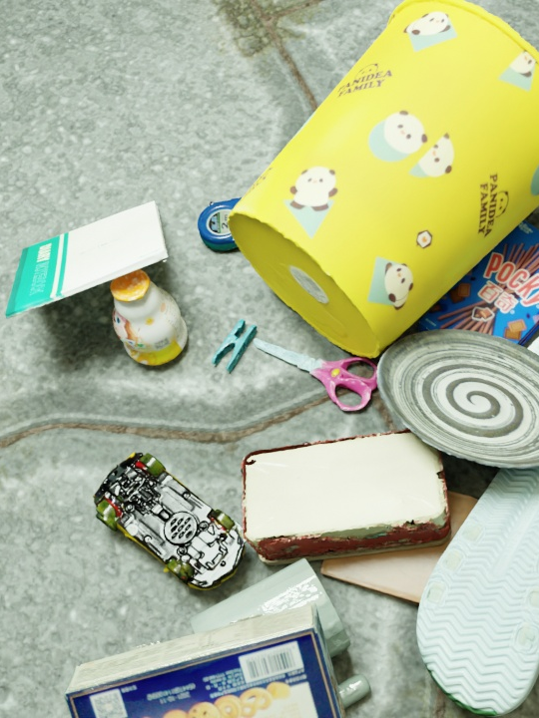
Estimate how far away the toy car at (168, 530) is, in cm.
79.3
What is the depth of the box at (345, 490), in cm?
75.6
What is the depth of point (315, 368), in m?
0.860
